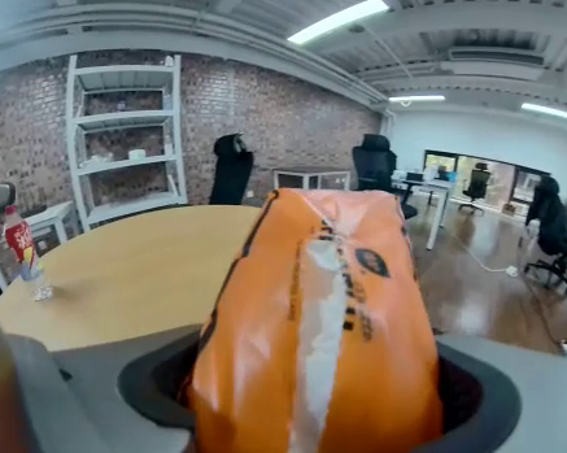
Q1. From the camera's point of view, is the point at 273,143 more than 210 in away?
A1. No.

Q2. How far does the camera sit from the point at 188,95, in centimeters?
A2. 211.4 cm.

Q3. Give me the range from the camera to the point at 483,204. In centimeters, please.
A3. 356.6 cm.

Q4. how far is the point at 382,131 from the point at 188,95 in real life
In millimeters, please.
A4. 5113 mm.

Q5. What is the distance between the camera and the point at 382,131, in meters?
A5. 5.014 m.

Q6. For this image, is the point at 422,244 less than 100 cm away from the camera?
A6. No.

